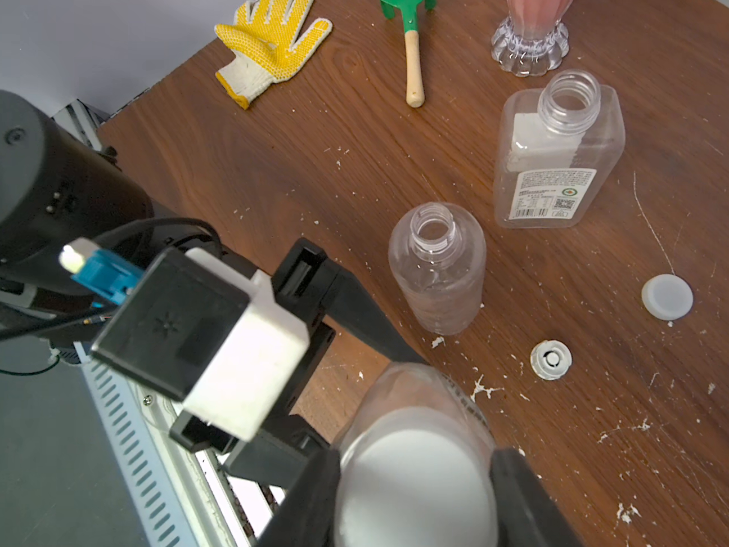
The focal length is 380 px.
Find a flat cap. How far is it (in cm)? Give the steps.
Pixel: (665, 296)
Edges: (647, 309), (688, 285)
Span in the image = sqrt((688 - 647)**2 + (309 - 285)**2) = 48 px
Actual span ~ 4.8 cm
Depth = focal length * actual span / span in the image = 380 * 4.8 / 48 = 38.0 cm
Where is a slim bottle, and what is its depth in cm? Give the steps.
Pixel: (437, 270)
Edges: (389, 265), (484, 272)
Span in the image = sqrt((484 - 389)**2 + (272 - 265)**2) = 95 px
Actual span ~ 6.8 cm
Depth = focal length * actual span / span in the image = 380 * 6.8 / 95 = 27.2 cm
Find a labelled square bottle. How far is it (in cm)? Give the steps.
Pixel: (556, 161)
Edges: (499, 142), (619, 159)
Span in the image = sqrt((619 - 499)**2 + (159 - 142)**2) = 121 px
Actual span ~ 9.5 cm
Depth = focal length * actual span / span in the image = 380 * 9.5 / 121 = 29.8 cm
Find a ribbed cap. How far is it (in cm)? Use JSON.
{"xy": [550, 361], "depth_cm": 34.9}
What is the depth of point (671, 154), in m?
0.417
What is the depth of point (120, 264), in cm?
10.3
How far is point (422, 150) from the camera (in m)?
0.454
